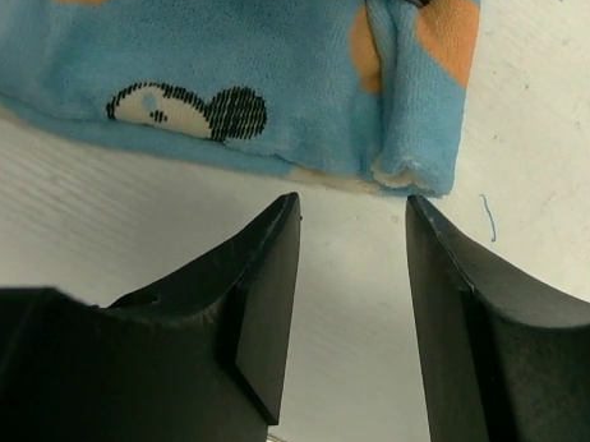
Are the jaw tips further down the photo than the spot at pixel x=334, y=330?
no

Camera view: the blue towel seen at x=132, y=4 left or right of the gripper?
left

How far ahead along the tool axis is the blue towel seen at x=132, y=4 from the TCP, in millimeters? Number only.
78

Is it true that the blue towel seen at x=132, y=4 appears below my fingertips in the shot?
no

